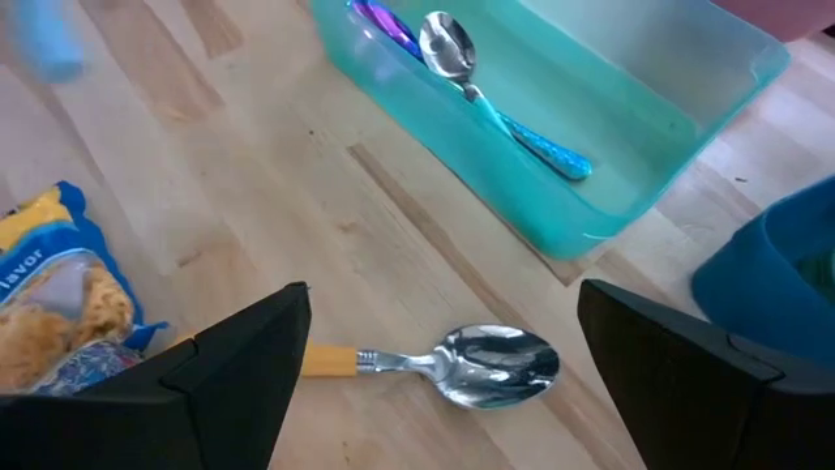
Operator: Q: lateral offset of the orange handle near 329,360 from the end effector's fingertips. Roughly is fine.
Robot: Roughly 5 centimetres left.
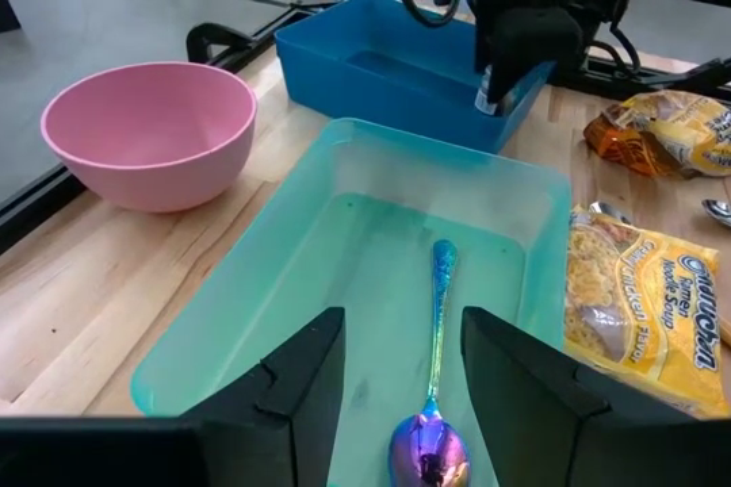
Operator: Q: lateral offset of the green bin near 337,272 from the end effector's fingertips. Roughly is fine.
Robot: Roughly 3 centimetres left.
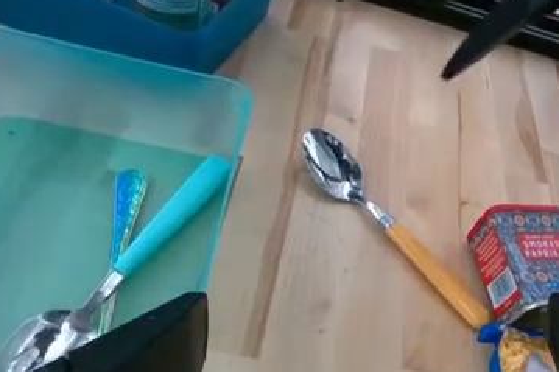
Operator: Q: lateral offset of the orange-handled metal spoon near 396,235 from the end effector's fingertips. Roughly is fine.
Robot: Roughly 3 centimetres right.
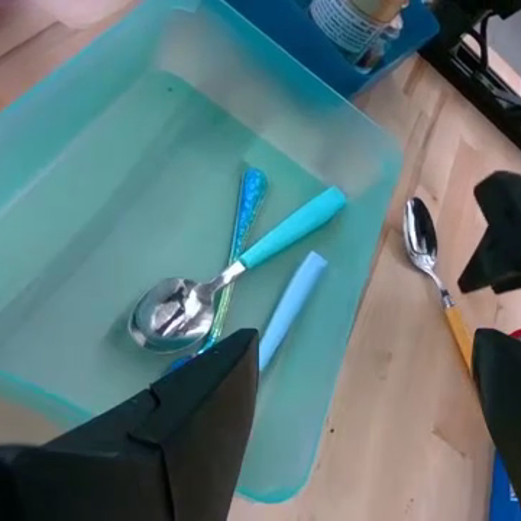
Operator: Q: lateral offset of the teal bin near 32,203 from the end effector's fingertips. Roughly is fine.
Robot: Roughly 17 centimetres left.
